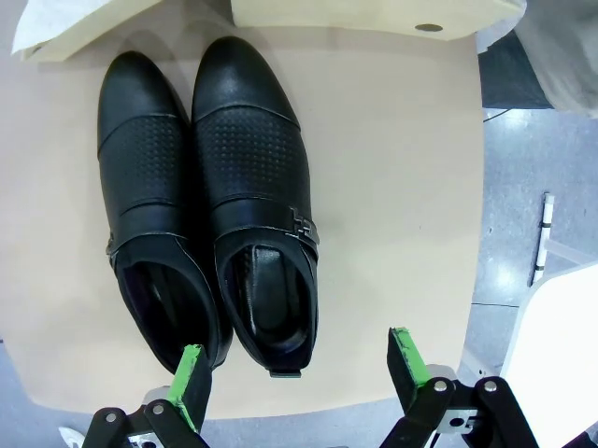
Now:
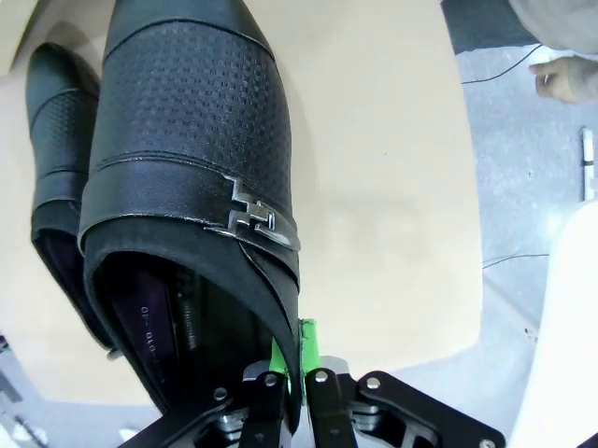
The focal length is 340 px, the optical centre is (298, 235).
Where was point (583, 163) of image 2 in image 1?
[541, 225]
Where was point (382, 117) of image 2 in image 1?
[424, 199]
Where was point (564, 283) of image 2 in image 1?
[526, 337]
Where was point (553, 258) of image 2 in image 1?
[520, 318]
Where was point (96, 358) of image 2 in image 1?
[114, 371]
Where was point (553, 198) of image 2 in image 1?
[508, 254]
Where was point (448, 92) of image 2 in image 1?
[474, 186]
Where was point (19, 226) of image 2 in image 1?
[52, 229]
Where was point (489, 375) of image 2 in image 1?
hidden
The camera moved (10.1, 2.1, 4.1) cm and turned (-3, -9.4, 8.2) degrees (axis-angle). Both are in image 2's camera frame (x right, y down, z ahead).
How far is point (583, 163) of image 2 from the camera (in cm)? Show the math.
Same point in image 1: (541, 225)
Lens distortion: too large to triangulate
Depth by eye ≈ 110.0 cm
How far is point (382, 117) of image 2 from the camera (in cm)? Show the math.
Same point in image 1: (424, 199)
Lens distortion: too large to triangulate
Depth by eye ≈ 25.4 cm
